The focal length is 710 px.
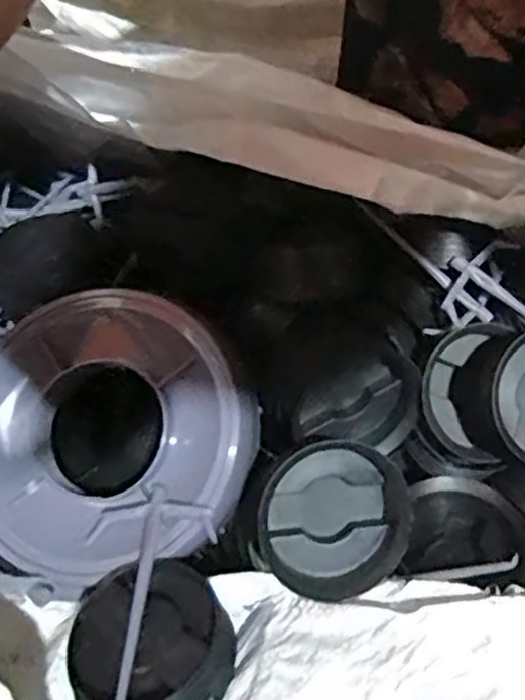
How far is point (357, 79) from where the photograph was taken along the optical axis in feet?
1.422

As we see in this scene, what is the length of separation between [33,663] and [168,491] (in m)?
0.100

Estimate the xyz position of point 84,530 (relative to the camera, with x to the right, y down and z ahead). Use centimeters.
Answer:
(-9.0, 9.0, 39.6)

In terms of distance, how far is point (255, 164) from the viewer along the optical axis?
1.279 ft

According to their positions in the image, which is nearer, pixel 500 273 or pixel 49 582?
pixel 49 582

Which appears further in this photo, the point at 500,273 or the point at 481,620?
the point at 500,273

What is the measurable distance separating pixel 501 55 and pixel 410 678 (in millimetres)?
305

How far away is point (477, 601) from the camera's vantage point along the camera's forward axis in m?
0.329

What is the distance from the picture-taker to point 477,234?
43.3cm

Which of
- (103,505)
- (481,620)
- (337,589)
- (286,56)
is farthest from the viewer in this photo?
(286,56)

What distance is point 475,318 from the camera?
0.425m

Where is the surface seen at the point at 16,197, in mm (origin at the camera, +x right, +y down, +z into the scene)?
(-190, -122, 569)

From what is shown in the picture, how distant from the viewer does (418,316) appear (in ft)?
1.395

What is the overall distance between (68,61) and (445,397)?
0.307 meters

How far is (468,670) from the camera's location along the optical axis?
31.9 cm

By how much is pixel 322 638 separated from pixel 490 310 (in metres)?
0.205

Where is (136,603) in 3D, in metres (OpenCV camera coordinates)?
(-0.056, 0.115, 0.359)

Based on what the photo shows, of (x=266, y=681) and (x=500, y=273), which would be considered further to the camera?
(x=500, y=273)

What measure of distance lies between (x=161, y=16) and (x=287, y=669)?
438mm

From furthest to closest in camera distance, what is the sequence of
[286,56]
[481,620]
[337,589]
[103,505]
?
[286,56], [103,505], [337,589], [481,620]

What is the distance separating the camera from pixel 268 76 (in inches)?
14.56

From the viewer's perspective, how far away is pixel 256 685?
0.351 m

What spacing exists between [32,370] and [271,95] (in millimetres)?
196
